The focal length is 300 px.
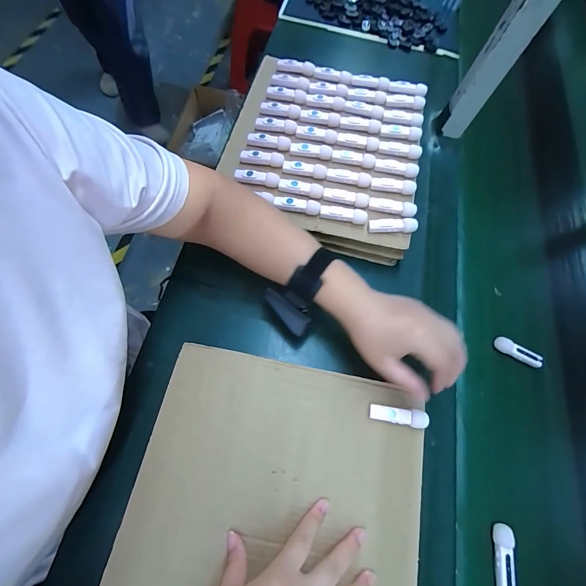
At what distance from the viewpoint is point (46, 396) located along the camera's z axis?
23.1 centimetres

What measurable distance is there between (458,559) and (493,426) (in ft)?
0.51

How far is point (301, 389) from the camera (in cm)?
36.1

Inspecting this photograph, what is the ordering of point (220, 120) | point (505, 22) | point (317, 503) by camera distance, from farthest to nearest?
point (220, 120) → point (505, 22) → point (317, 503)

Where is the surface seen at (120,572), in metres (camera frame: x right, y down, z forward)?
(-0.161, 0.261, 0.284)

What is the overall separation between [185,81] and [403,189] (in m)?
1.68

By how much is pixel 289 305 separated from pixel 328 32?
2.187ft

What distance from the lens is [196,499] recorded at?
311 millimetres

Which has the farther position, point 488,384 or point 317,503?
point 488,384

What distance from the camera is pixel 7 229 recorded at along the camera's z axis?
0.626ft

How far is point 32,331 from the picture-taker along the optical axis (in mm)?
219

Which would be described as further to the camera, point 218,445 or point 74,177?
point 218,445

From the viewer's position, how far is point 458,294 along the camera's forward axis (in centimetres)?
44.3

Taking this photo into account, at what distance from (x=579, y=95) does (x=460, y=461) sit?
1046mm

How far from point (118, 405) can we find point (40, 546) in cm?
10.9

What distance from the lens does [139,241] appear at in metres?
1.17

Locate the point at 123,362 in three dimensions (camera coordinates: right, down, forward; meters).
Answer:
(-0.161, 0.066, 0.289)

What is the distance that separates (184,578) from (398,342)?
0.30 m

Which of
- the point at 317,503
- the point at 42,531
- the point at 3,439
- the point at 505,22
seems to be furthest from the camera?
the point at 505,22

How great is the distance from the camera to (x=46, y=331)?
227mm

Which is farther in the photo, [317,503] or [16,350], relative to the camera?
[317,503]

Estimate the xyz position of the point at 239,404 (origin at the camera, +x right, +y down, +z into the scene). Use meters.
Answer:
(-0.062, 0.130, 0.353)

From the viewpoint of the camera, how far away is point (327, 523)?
0.31 metres
